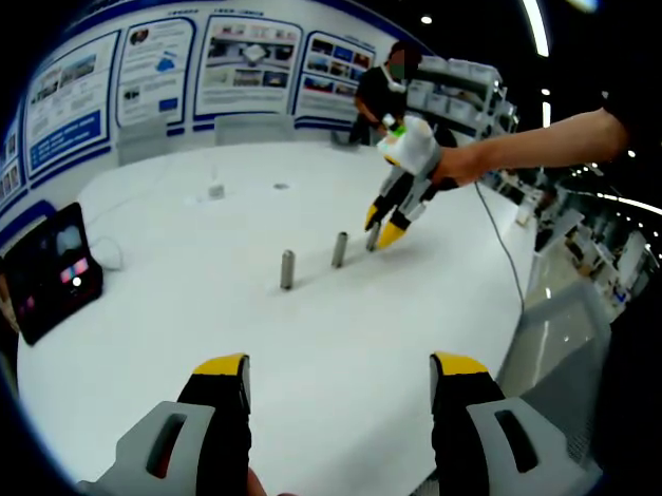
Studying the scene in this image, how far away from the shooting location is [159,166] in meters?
0.601

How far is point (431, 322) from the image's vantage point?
0.271 metres

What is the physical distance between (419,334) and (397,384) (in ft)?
0.262

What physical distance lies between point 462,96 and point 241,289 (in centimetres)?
403.6

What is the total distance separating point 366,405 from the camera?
0.568ft

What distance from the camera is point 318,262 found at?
33.6 cm

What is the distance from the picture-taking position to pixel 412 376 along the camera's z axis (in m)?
0.204

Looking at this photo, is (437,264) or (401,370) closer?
(401,370)

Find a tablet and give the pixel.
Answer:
(49,273)

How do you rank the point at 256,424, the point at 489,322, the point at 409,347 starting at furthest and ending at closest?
1. the point at 489,322
2. the point at 409,347
3. the point at 256,424

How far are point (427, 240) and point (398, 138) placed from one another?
0.263m

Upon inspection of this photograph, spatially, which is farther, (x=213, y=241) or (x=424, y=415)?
(x=213, y=241)

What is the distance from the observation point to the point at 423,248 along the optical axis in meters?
0.422

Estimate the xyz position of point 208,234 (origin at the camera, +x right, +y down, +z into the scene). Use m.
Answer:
(-0.209, -0.023, 0.341)

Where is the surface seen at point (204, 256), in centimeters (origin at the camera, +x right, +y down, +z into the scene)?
(-19.0, 1.3, 29.8)

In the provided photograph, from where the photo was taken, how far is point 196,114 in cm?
143.9

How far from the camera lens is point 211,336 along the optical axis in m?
0.203

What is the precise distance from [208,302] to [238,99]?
207.5cm
